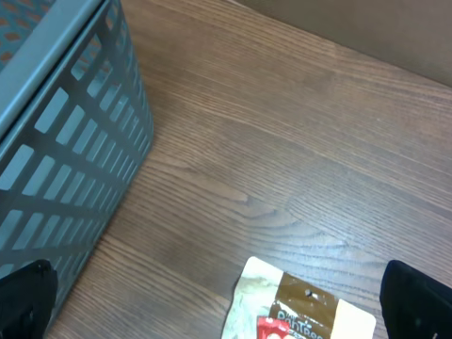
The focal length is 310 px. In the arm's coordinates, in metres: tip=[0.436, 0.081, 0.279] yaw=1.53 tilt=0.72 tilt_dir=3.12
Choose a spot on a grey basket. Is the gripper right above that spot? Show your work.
Grey basket: at (26, 175)
Where the gripper would land: (219, 260)
Gap right in the image ~ -0.103 m
Gap up in the image ~ 0.048 m
Image right, in the arm's axes = (cos(yaw), sin(yaw)) = (cos(1.53), sin(1.53)) = (0.041, 0.999)
Image up, in the arm's axes = (-sin(yaw), cos(yaw)) = (-0.999, 0.041)
Move = gap right * image right + gap up * image up = -0.103 * (0.041, 0.999) + 0.048 * (-0.999, 0.041) = (-0.052, -0.101) m
Goal = tip + move = (0.436, 0.081) + (-0.052, -0.101) = (0.384, -0.020) m
Distance to move = sqrt((-0.052)**2 + (-0.101)**2) = 0.114 m
Lined up (within 0.02 m)? 0.114 >= 0.02, so no
